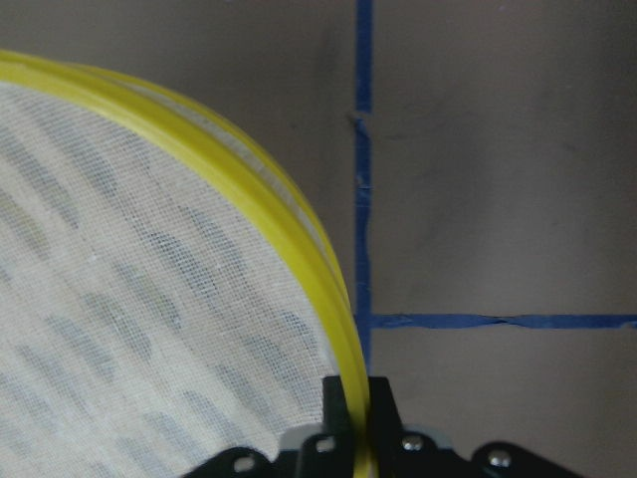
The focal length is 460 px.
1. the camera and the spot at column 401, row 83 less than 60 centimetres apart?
yes
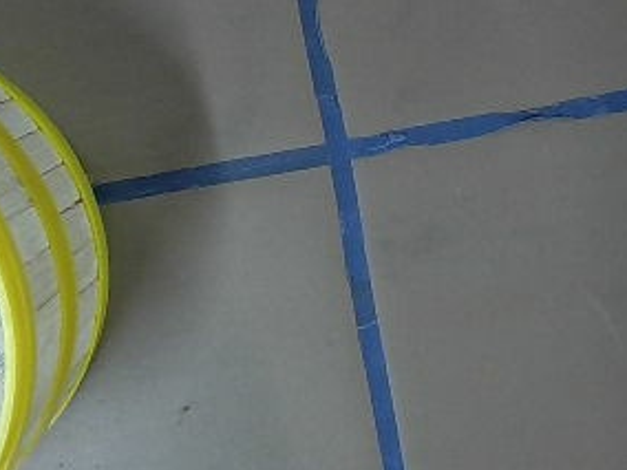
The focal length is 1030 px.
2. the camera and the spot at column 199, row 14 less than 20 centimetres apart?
no
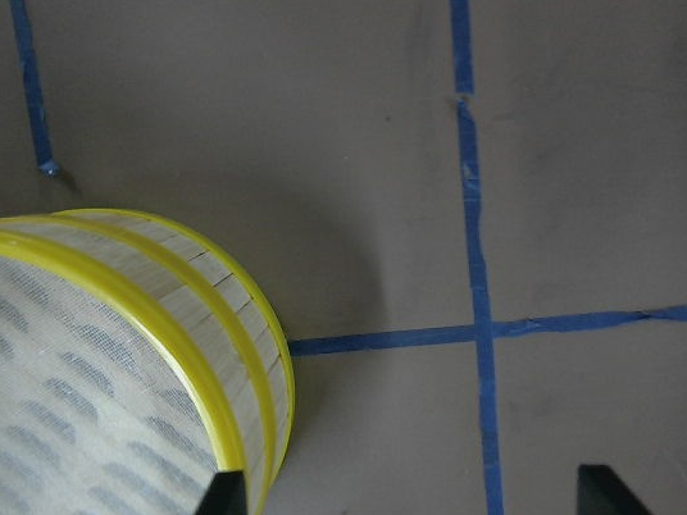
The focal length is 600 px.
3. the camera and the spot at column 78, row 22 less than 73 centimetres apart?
yes
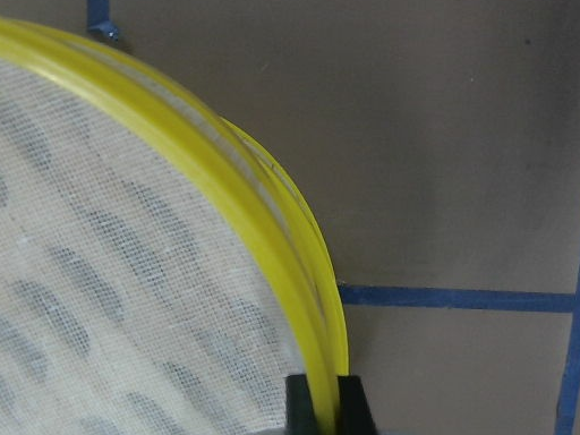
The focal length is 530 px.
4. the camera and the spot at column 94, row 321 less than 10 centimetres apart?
no
